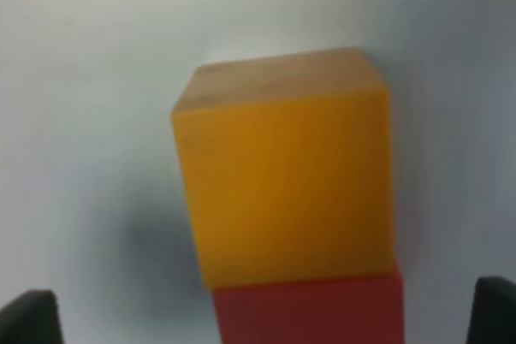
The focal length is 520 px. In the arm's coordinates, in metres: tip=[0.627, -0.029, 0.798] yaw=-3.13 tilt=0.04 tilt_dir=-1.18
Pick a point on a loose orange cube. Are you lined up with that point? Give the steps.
Loose orange cube: at (285, 186)
Where the gripper would land: (254, 306)
Error right in the picture: about 0.006 m
Error up in the picture: about 0.031 m
Picture right, in the arm's axes = (cos(yaw), sin(yaw)) = (cos(-3.13), sin(-3.13)) = (-1.000, -0.012)
Picture up, in the arm's axes = (-sin(yaw), cos(yaw)) = (0.012, -1.000)
Move = error right * picture right + error up * picture up = 0.006 * (-1.000, -0.012) + 0.031 * (0.012, -1.000) = (-0.006, -0.031) m
New position = tip + move = (0.627, -0.029) + (-0.006, -0.031) = (0.621, -0.060) m
Distance to move = sqrt((-0.006)^2 + (-0.031)^2) = 0.032 m
Lined up (within 0.02 m)? 0.032 >= 0.02, so no
